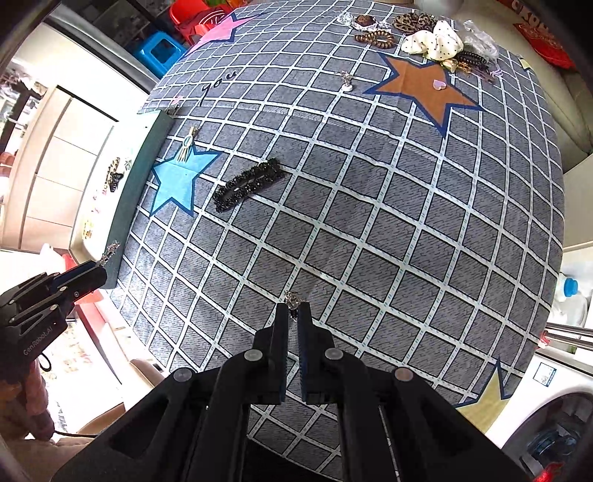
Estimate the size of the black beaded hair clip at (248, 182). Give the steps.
Actual span: about 7.8 cm
Edges: (214, 203), (279, 165)
Apparent span = sqrt((279 - 214)^2 + (203 - 165)^2) = 75 px
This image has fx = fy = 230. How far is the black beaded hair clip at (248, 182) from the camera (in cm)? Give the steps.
Depth = focal length * actual span / apparent span = 230 * 7.8 / 75 = 23.9 cm
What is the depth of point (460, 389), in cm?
14.3
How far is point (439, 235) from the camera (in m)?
0.171
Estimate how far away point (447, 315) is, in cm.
16.0
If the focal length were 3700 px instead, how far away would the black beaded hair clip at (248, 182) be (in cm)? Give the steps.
Depth = focal length * actual span / apparent span = 3700 * 7.8 / 75 = 384.8 cm
